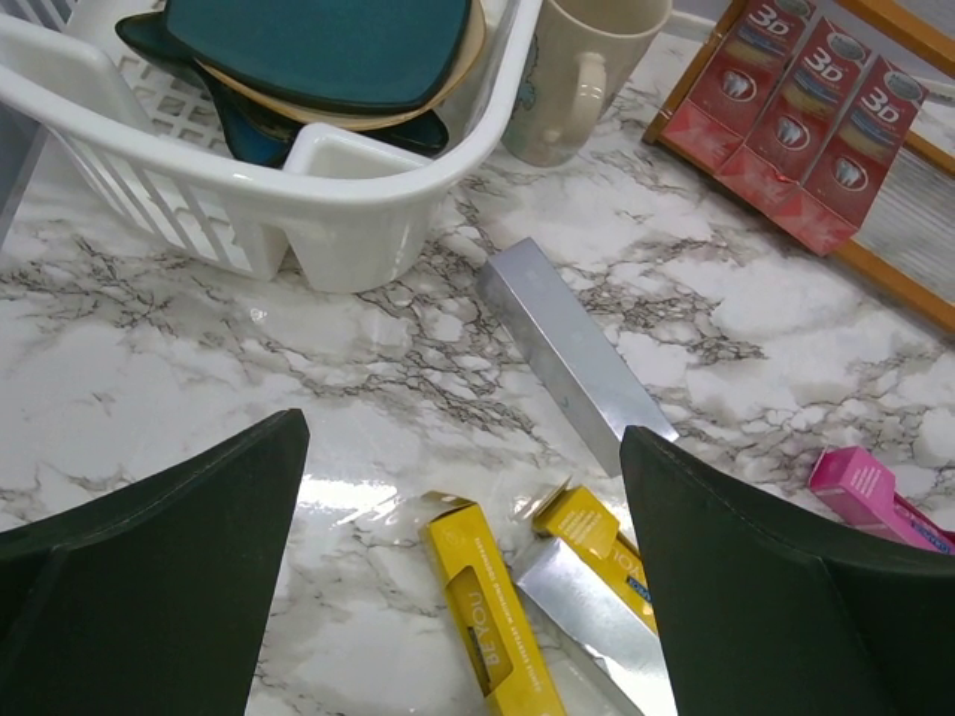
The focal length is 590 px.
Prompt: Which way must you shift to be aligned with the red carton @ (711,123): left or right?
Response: Right

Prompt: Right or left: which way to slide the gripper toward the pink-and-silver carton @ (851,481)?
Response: Right

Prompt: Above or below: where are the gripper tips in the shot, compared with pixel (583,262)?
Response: Below

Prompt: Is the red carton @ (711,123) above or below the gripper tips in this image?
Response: Above

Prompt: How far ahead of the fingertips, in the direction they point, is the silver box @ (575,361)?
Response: 16.4 cm

